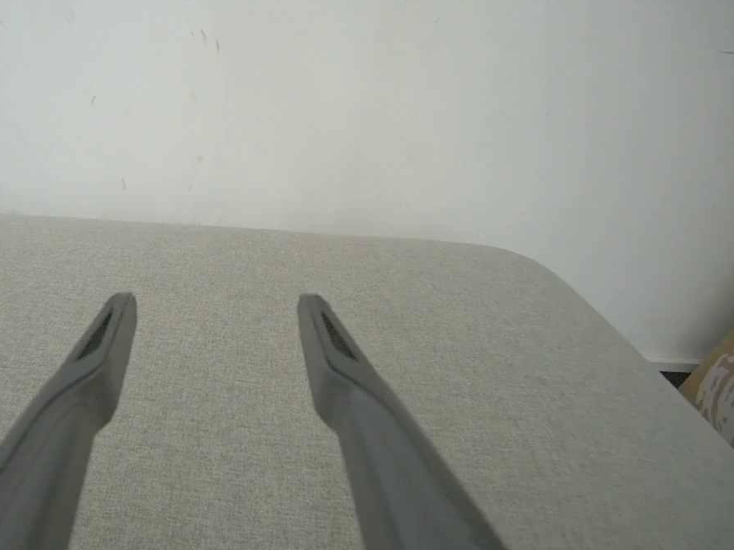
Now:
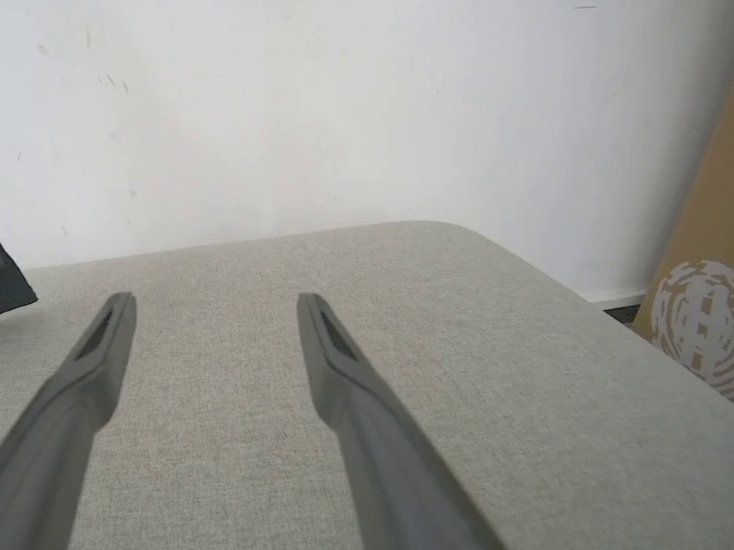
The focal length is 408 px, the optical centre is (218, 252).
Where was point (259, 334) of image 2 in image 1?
hidden
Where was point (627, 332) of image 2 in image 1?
[710, 427]
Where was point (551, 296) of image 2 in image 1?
[637, 369]
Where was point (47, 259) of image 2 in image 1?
[103, 211]
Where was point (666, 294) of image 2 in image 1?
[722, 370]
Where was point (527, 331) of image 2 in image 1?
[610, 405]
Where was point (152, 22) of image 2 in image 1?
out of view
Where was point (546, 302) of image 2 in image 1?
[631, 375]
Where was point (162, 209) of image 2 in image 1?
[226, 180]
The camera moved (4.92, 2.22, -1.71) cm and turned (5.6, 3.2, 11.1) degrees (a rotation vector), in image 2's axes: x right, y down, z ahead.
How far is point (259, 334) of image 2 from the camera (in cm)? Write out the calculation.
Match in image 1: hidden, so can't triangulate
Depth by eye ≈ 32.1 cm
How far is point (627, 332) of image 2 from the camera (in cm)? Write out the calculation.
Match in image 1: (710, 427)
Lens distortion: too large to triangulate
Depth by eye ≈ 29.2 cm
